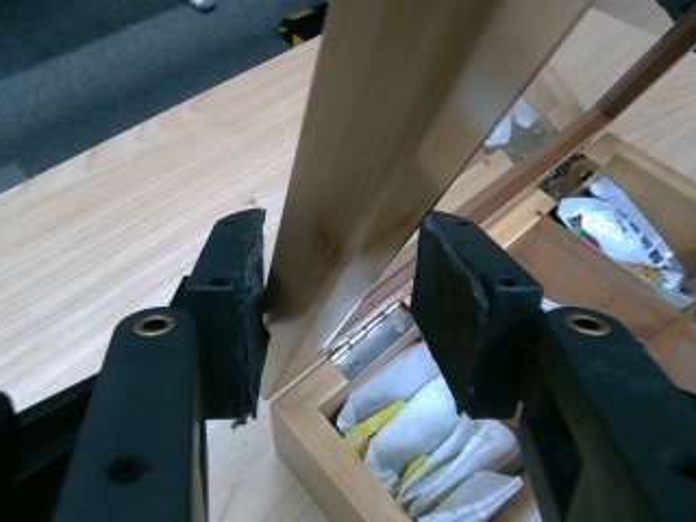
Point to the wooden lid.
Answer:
(370, 131)

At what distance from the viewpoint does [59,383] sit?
9.07 inches

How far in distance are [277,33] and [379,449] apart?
164.9 cm

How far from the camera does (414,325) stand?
190mm

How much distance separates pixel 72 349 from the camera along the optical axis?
0.24 metres

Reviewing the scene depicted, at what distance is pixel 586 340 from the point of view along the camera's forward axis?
7.1 centimetres

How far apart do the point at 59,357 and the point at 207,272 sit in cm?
20.7

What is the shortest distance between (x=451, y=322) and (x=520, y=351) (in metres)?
0.01

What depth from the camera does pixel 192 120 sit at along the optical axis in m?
0.35

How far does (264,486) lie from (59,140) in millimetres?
1330

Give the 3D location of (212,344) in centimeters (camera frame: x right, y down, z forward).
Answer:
(-2.4, 1.5, 8.0)

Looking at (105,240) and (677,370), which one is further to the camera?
(105,240)

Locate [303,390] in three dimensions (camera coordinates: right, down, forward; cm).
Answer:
(-1.6, 4.6, 16.8)

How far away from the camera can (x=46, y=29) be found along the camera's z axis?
149.5 cm

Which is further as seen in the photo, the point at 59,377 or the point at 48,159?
the point at 48,159

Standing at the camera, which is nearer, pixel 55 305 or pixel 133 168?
pixel 55 305

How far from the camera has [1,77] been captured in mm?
1344

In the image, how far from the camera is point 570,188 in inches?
9.48
